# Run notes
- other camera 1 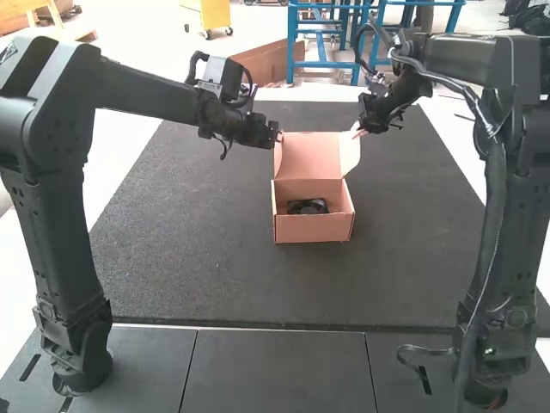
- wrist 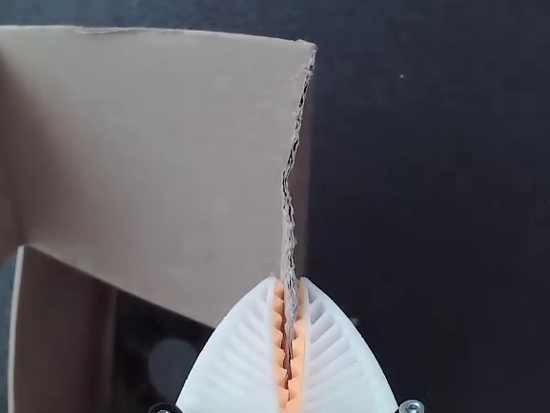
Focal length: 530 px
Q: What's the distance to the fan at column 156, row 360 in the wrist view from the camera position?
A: 32.4 cm
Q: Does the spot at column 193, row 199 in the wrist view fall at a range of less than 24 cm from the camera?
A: Yes
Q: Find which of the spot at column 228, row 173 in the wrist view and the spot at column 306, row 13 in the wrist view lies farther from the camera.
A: The spot at column 306, row 13 in the wrist view
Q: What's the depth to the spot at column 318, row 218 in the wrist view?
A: 29.5 cm
